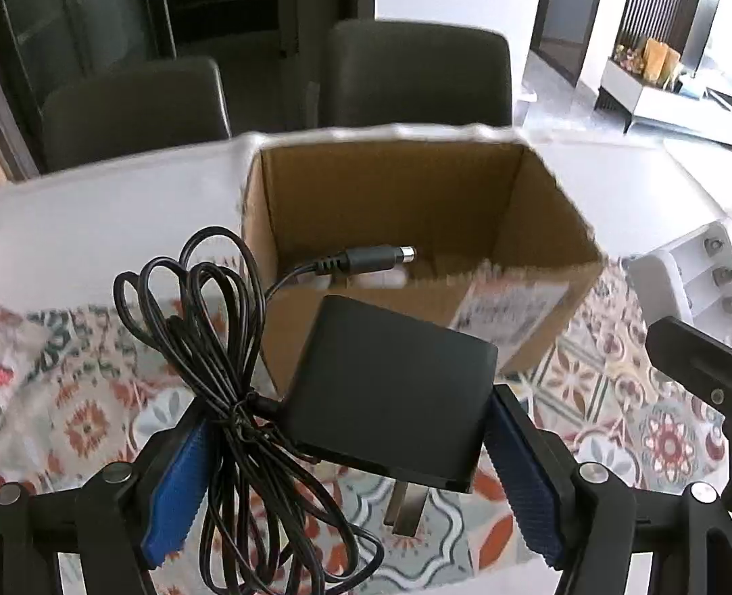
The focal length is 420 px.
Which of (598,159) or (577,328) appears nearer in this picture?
(577,328)

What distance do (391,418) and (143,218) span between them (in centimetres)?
49.8

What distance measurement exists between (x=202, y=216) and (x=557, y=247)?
400 mm

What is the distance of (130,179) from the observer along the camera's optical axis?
1.738 ft

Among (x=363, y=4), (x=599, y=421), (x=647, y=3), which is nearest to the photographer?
(x=599, y=421)

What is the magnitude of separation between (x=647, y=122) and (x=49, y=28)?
315.7cm

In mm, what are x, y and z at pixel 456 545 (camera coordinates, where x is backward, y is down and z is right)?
(-277, 193, 71)

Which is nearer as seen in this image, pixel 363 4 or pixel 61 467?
pixel 61 467

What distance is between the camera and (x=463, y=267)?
0.428 m

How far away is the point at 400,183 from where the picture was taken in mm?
352

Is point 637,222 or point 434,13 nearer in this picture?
point 637,222

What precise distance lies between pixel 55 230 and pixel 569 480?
2.090ft

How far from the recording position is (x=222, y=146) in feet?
1.884

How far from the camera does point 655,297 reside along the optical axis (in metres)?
0.119

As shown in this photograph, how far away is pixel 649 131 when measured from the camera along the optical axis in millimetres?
2116

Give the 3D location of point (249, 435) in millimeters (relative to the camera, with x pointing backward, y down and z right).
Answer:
(-100, 36, -30)

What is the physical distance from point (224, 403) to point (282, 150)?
0.259m

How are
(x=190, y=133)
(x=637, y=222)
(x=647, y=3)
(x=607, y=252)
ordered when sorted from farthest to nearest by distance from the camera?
(x=647, y=3), (x=190, y=133), (x=637, y=222), (x=607, y=252)

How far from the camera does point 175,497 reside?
0.074m

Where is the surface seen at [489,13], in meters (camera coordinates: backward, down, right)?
(-1.172, -0.997, 0.444)

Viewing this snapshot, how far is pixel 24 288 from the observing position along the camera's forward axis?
1.324 ft

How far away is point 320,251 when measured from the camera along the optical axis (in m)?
0.407

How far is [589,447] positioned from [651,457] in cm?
7.6
